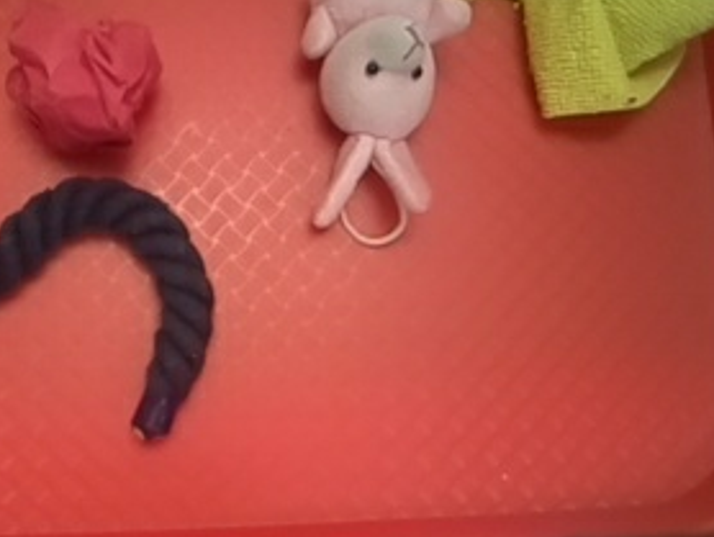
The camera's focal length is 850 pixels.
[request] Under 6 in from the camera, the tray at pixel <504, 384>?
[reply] no
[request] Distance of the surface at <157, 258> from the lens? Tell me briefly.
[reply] About 10.9 in from the camera.
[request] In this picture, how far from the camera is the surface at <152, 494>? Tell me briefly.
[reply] Maybe 10.7 in.
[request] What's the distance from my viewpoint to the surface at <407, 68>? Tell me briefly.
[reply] The depth is 11.1 in.
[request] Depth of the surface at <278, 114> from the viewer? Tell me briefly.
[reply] Somewhere near 11.9 in.
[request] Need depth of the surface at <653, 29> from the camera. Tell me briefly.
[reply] Approximately 11.9 in.
